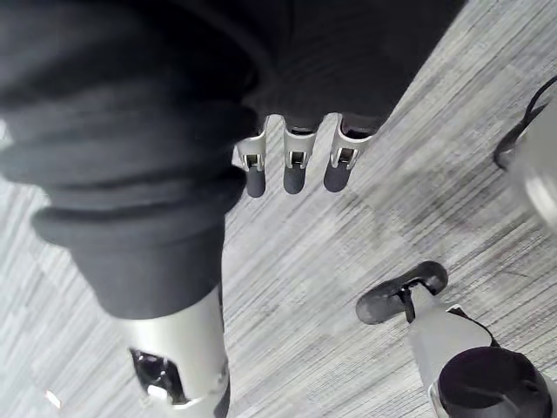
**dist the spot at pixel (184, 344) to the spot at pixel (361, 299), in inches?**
about 22in

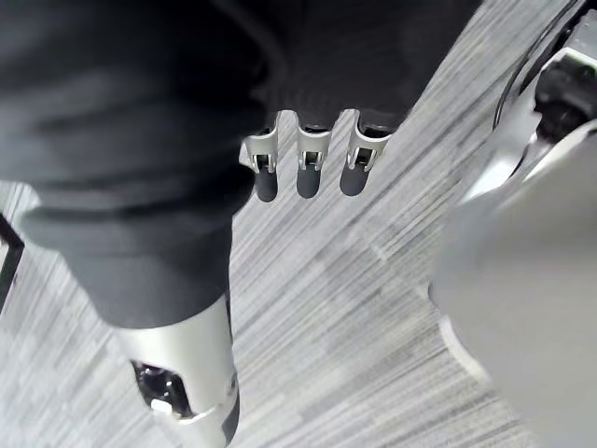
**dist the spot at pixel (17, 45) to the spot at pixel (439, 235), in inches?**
about 23in

